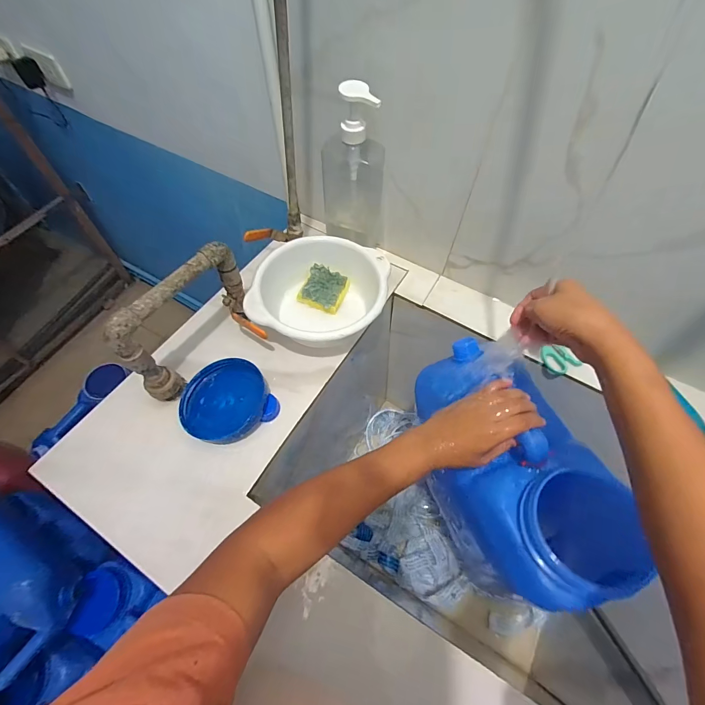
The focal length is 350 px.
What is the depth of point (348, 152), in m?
0.517
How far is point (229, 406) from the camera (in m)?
0.491
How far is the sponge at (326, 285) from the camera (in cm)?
60.7
